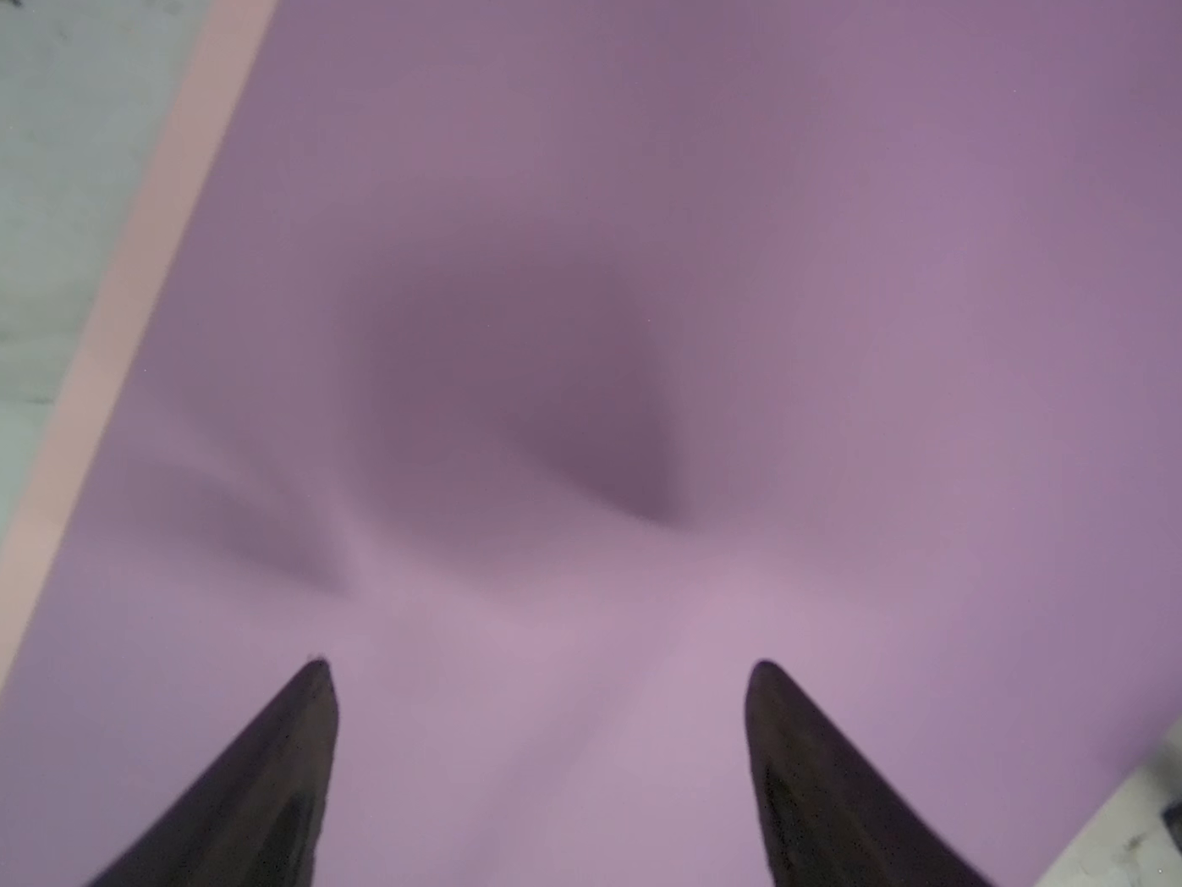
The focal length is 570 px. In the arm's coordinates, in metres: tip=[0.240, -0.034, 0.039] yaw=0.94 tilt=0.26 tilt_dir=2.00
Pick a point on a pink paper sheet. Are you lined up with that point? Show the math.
Pink paper sheet: pixel (772, 278)
Going straight down, the gripper lands at: (527, 600)
Gap right in the image ≈ 0.046 m
Gap up in the image ≈ 0.062 m
Image right, in the arm's axes = (cos(yaw), sin(yaw)) = (cos(0.94), sin(0.94)) = (0.590, 0.808)
Image up, in the arm's axes = (-sin(yaw), cos(yaw)) = (-0.808, 0.590)
Move = gap right × image right + gap up × image up = 0.046 × (0.590, 0.808) + 0.062 × (-0.808, 0.590) = (-0.023, 0.074) m
Target = tip + move = (0.240, -0.034) + (-0.023, 0.074) = (0.217, 0.040) m
Distance to move = √((-0.023)² + 0.074²) = 0.077 m
Lined up (within 0.02 m)? 0.077 ≥ 0.02, so no
